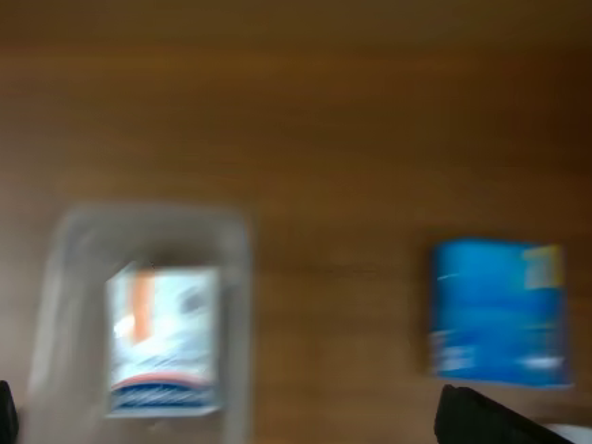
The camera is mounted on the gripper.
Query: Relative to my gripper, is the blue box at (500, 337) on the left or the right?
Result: right
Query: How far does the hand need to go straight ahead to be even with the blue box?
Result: 8.5 inches
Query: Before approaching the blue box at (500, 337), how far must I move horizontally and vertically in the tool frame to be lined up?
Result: right 8.2 inches and down 5.6 inches
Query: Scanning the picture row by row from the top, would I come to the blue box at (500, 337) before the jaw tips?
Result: yes
